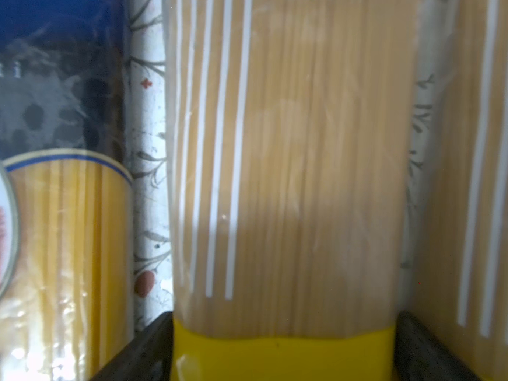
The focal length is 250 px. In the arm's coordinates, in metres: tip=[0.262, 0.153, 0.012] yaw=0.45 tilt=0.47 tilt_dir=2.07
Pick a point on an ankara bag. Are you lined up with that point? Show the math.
Ankara bag: at (42, 198)
Spot straight below the gripper: (284, 325)
Offset right in the picture ≈ -0.073 m
Offset up in the picture ≈ 0.047 m
Picture right, in the arm's axes = (cos(yaw), sin(yaw)) = (cos(0.45), sin(0.45)) = (0.900, 0.435)
Picture up, in the arm's axes = (-sin(yaw), cos(yaw)) = (-0.435, 0.900)
Move = offset right × picture right + offset up × picture up = -0.073 × (0.900, 0.435) + 0.047 × (-0.435, 0.900) = (-0.086, 0.011) m
Goal = tip + move = (0.262, 0.153) + (-0.086, 0.011) = (0.176, 0.164) m
Length of the move = √((-0.086)² + 0.011²) = 0.087 m
Lined up (within 0.02 m)? 0.087 ≥ 0.02, so no
